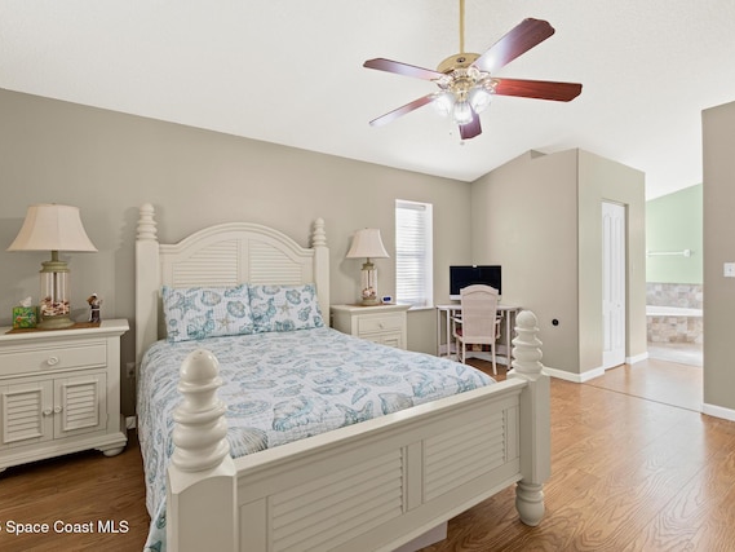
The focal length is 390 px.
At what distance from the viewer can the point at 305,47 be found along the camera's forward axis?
2.44 meters

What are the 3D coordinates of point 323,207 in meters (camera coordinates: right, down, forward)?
(-0.43, -0.68, 3.90)

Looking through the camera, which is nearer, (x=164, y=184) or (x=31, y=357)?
(x=31, y=357)

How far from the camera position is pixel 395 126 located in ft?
11.8

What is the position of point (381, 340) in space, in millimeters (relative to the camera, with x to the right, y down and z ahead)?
(132, 602, 3674)

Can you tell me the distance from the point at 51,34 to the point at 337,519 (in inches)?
110

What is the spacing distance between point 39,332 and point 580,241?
447 centimetres

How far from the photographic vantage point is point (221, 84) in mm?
2727

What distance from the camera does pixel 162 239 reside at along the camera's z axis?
305cm

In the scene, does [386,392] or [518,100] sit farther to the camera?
[518,100]

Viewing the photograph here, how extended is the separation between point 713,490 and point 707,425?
1101mm

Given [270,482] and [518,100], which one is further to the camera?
[518,100]

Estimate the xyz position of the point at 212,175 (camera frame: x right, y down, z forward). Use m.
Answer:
(-1.29, -0.84, 3.27)

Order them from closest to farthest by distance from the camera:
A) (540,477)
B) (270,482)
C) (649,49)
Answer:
(270,482), (540,477), (649,49)

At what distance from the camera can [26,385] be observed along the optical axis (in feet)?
7.33

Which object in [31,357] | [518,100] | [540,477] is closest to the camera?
[540,477]

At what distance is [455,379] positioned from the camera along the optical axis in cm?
179

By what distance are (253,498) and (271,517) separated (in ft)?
0.31

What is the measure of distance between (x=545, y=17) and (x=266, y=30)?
1.67 meters

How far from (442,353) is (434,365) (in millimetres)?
2974

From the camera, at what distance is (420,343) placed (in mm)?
4677

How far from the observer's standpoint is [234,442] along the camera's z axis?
116 cm

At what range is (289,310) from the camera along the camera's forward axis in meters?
3.13
